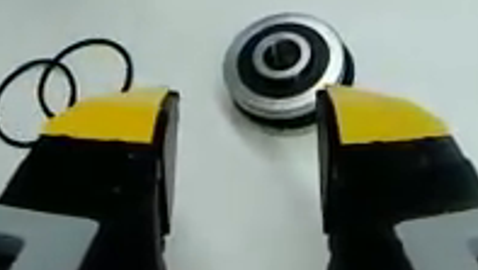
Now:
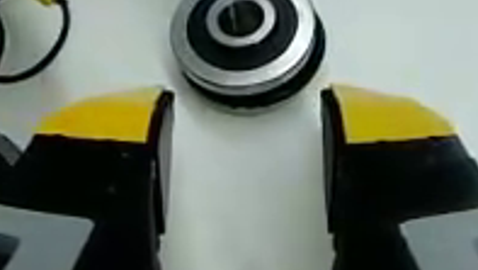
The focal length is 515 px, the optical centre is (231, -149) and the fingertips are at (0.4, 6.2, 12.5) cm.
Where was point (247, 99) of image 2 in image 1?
[288, 122]
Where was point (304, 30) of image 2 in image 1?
[335, 61]
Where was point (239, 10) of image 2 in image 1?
[280, 49]
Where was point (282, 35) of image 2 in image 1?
[317, 67]
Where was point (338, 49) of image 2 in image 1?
[361, 75]
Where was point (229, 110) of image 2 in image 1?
[274, 132]
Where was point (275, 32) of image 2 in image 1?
[311, 65]
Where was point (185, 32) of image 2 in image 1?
[236, 69]
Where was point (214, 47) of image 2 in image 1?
[261, 80]
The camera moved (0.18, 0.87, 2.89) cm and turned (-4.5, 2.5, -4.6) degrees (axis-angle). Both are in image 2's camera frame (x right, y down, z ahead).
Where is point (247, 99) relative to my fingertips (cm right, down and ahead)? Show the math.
Same point in image 1: (288, 122)
Lens distortion: too large to triangulate
Depth by eye ≈ 12.7 cm
Right of the camera ≈ 0.4 cm
Down from the camera ≈ 6.6 cm
From the fingertips = (right, down, depth) - fingertips = (0.4, 6.6, 12.7) - (0.4, 6.2, 12.5) = (0.0, 0.4, 0.2) cm
Between the fingers? yes
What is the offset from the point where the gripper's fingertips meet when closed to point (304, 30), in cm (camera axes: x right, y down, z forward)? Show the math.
Same point in image 1: (335, 61)
Lens distortion: too large to triangulate
Depth by eye ≈ 13.5 cm
Right of the camera ≈ 2.0 cm
Down from the camera ≈ 4.9 cm
From the fingertips = (right, down, depth) - fingertips = (2.0, 4.9, 13.5) - (0.4, 6.2, 12.5) = (1.6, -1.3, 1.0) cm
Between the fingers? maybe
